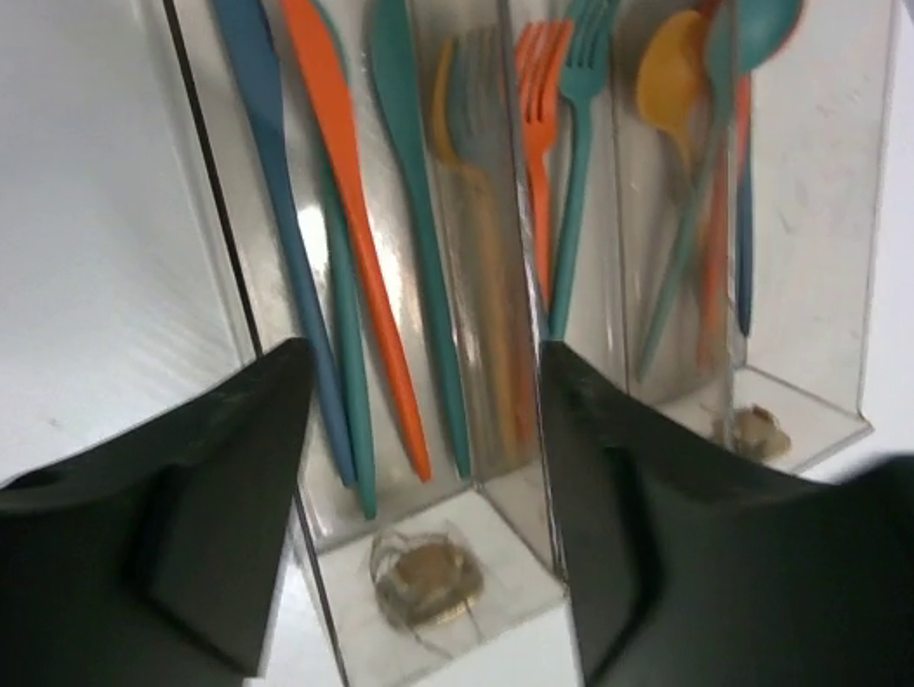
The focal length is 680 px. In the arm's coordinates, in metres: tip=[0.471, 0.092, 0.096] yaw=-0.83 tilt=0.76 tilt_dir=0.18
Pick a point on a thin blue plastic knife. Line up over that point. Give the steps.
Thin blue plastic knife: at (238, 9)
Going straight down, the gripper lands at: (310, 263)
Offset right in the image ≈ -0.017 m
Offset up in the image ≈ 0.078 m
Image right, in the arm's axes = (cos(yaw), sin(yaw)) = (cos(-0.83), sin(-0.83)) = (0.675, -0.738)
Image up, in the arm's axes = (-sin(yaw), cos(yaw)) = (0.738, 0.675)
Move = offset right × image right + offset up × image up = -0.017 × (0.675, -0.738) + 0.078 × (0.738, 0.675) = (0.046, 0.065) m
Goal = tip + move = (0.471, 0.092) + (0.046, 0.065) = (0.517, 0.157) m
Distance to move = √(0.046² + 0.065²) = 0.080 m
Lined up to begin with (within 0.02 m)? 0.080 ≥ 0.02, so no
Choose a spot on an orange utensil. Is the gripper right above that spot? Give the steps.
Orange utensil: at (318, 60)
Going straight down, the gripper lands at: (310, 263)
Offset right in the image ≈ 0.005 m
Offset up in the image ≈ 0.063 m
Image right, in the arm's axes = (cos(yaw), sin(yaw)) = (cos(-0.83), sin(-0.83)) = (0.675, -0.738)
Image up, in the arm's axes = (-sin(yaw), cos(yaw)) = (0.738, 0.675)
Move = offset right × image right + offset up × image up = 0.005 × (0.675, -0.738) + 0.063 × (0.738, 0.675) = (0.050, 0.039) m
Goal = tip + move = (0.471, 0.092) + (0.050, 0.039) = (0.521, 0.131) m
Distance to move = √(0.050² + 0.039²) = 0.063 m
Lined up (within 0.02 m)? 0.063 ≥ 0.02, so no
